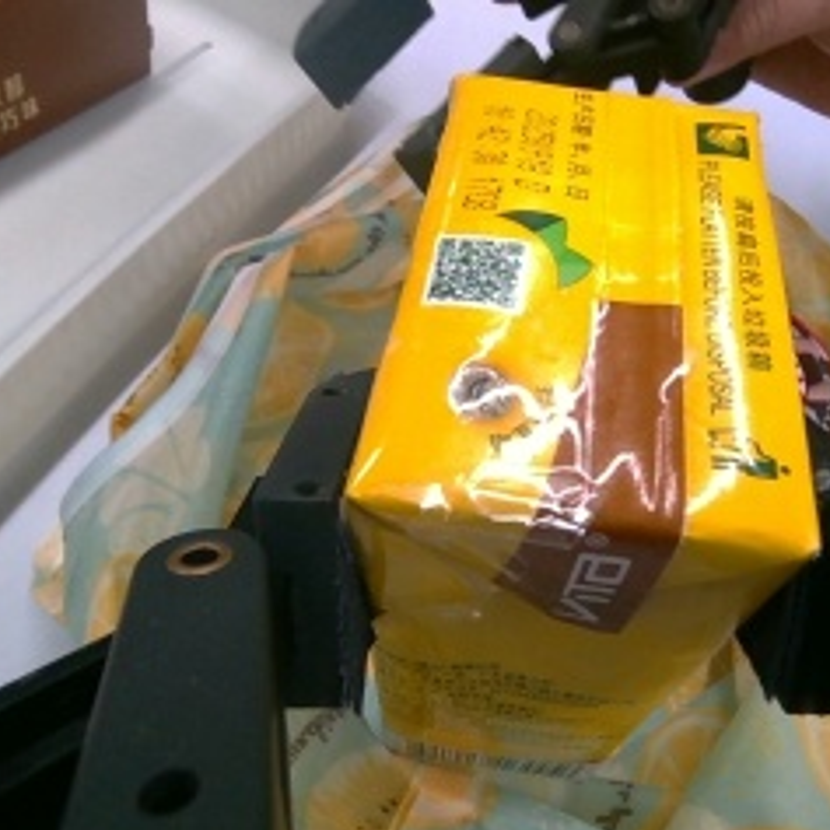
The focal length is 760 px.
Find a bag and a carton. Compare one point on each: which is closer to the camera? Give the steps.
Bag: pixel (190, 404), depth ≈ 17.3 cm
Carton: pixel (579, 351), depth ≈ 8.0 cm
Comparison: 8.0 < 17.3
Answer: carton
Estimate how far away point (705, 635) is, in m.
0.084
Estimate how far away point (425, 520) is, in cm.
7.1
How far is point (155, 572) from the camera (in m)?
0.069
